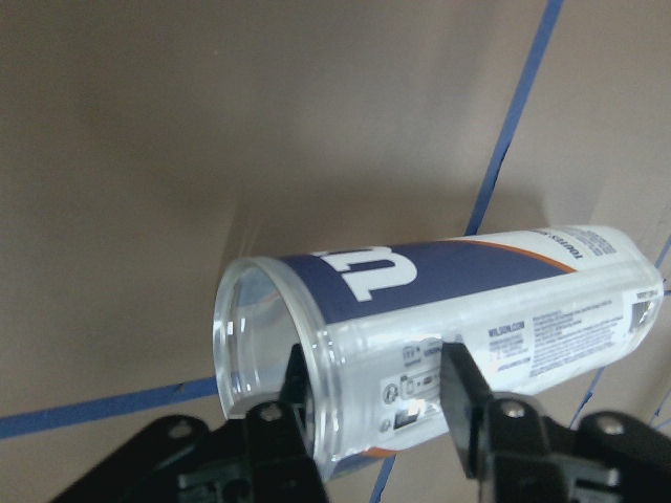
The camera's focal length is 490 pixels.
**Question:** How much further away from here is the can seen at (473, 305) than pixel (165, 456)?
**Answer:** Approx. 8.1cm.

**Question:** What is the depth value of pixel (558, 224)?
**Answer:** Approx. 29.7cm.

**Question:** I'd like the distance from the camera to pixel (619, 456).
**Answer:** Approx. 9.5cm.

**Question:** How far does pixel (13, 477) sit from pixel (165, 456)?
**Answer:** Approx. 12.8cm.

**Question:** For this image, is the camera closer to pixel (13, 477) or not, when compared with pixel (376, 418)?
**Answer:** No.

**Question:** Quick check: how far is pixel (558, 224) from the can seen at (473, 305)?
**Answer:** Approx. 15.0cm.

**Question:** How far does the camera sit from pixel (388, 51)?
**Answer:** Approx. 18.1cm.

